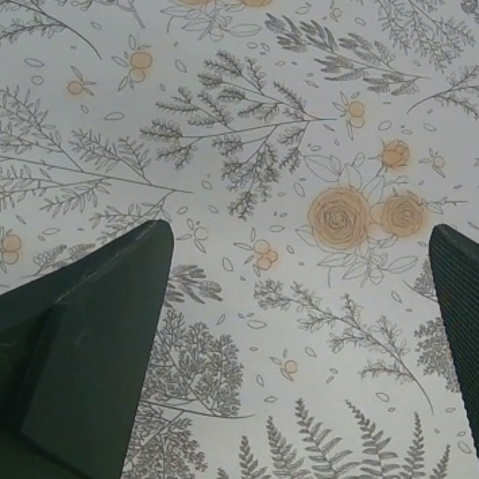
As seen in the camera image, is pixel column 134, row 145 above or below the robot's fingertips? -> In the camera image, pixel column 134, row 145 is above the robot's fingertips.
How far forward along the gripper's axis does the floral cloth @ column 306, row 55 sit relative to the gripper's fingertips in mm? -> 196mm more.
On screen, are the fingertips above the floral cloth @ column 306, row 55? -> No.
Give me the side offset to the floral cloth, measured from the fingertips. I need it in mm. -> Probably 4mm to the right.
